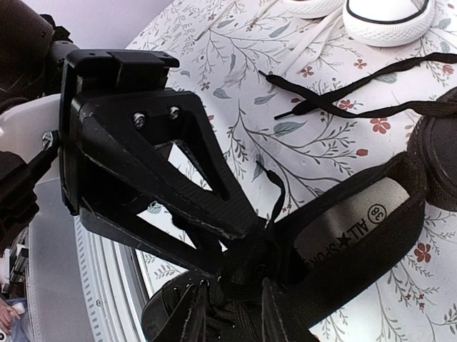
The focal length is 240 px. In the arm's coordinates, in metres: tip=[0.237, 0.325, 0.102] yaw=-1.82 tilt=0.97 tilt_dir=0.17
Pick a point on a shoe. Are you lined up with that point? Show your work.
Shoe: pixel (338, 242)
Where the gripper would land if it went straight down: (264, 287)
Offset right in the image ≈ 0.037 m
Offset up in the image ≈ 0.023 m
Image right, in the arm's axes = (cos(yaw), sin(yaw)) = (cos(-1.82), sin(-1.82)) = (-0.247, -0.969)
Image up, in the arm's axes = (-sin(yaw), cos(yaw)) = (0.969, -0.247)
Move = offset right × image right + offset up × image up = 0.037 × (-0.247, -0.969) + 0.023 × (0.969, -0.247) = (0.013, -0.042) m
Goal = tip + move = (0.237, 0.325) + (0.013, -0.042) = (0.250, 0.283) m
Length of the move = √(0.013² + (-0.042)²) = 0.044 m
Lined up (within 0.02 m)? 0.044 ≥ 0.02, so no
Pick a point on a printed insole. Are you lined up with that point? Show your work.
Printed insole: pixel (350, 221)
Where the gripper would land if it went straight down: (264, 287)
Offset right in the image ≈ 0.046 m
Offset up in the image ≈ 0.035 m
Image right, in the arm's axes = (cos(yaw), sin(yaw)) = (cos(-1.82), sin(-1.82)) = (-0.247, -0.969)
Image up, in the arm's axes = (-sin(yaw), cos(yaw)) = (0.969, -0.247)
Move = offset right × image right + offset up × image up = 0.046 × (-0.247, -0.969) + 0.035 × (0.969, -0.247) = (0.023, -0.053) m
Goal = tip + move = (0.237, 0.325) + (0.023, -0.053) = (0.260, 0.272) m
Length of the move = √(0.023² + (-0.053)²) = 0.058 m
Lined up (within 0.02 m)? 0.058 ≥ 0.02, so no
